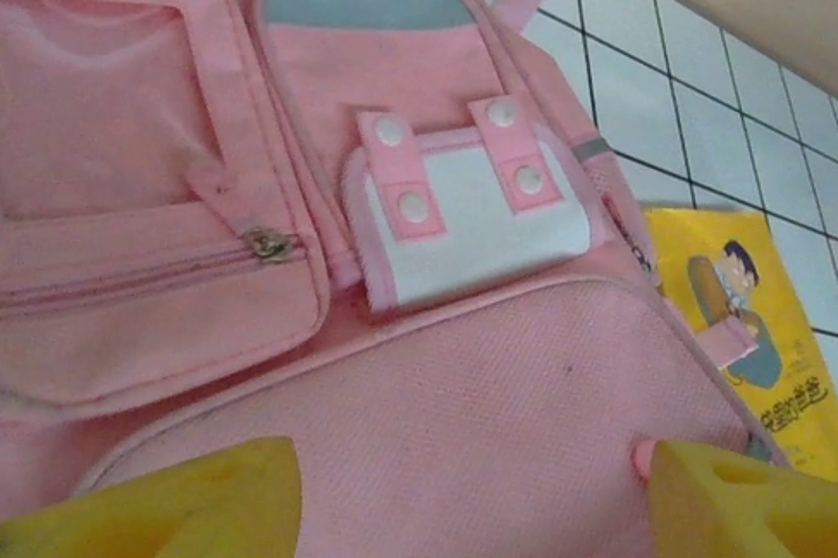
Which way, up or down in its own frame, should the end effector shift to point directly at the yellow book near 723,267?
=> down
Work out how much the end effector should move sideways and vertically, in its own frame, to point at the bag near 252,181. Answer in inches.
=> 3.1 inches left and 1.0 inches down
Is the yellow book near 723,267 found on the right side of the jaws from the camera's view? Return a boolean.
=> true
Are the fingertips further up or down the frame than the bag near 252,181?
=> down
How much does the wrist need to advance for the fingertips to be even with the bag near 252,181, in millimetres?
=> 162 millimetres
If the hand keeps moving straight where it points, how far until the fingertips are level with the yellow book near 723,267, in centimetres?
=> 35.1 centimetres
